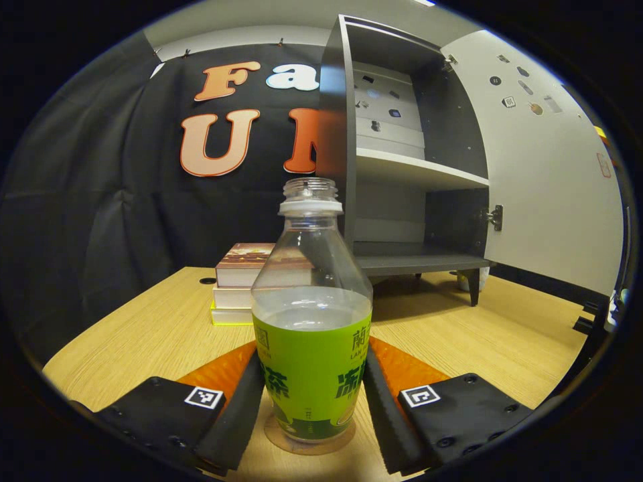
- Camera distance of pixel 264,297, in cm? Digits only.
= 9.7
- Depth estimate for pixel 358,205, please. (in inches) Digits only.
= 22.8
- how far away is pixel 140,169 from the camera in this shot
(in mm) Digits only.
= 575
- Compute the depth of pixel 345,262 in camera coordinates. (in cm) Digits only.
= 10.5
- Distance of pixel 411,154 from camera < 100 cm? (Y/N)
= Y
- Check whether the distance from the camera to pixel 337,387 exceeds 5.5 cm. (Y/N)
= Y
